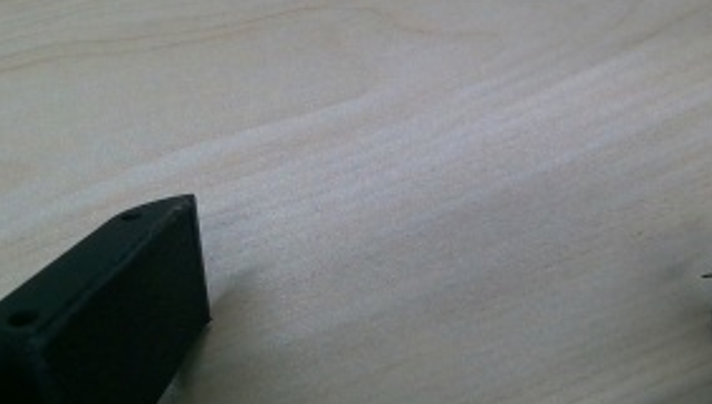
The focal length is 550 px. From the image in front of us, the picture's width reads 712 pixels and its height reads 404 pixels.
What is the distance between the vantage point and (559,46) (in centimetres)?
12.2

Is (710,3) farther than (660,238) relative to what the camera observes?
Yes

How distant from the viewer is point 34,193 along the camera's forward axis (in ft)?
0.39

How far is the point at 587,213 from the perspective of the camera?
0.339 feet

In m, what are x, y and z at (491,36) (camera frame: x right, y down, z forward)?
(0.032, -0.039, 0.125)

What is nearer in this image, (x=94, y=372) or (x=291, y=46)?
(x=94, y=372)

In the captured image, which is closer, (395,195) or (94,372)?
(94,372)

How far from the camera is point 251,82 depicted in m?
0.12

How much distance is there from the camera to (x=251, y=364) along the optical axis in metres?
0.10

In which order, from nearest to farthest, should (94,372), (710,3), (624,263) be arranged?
1. (94,372)
2. (624,263)
3. (710,3)

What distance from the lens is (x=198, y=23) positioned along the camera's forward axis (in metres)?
0.13

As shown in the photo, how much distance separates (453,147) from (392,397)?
0.05 meters

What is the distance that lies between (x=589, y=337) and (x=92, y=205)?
0.324ft

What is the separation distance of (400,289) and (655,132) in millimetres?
63

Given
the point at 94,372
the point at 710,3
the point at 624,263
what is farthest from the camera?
the point at 710,3

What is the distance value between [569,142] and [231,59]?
0.08 metres

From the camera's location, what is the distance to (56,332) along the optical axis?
0.202 feet

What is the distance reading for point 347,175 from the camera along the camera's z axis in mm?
112

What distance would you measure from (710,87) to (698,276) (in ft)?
0.15

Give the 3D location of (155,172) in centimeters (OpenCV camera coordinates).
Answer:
(-4.1, -0.6, 11.7)

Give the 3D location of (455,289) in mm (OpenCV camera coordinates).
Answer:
(18, 16, 100)

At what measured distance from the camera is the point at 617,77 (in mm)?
116
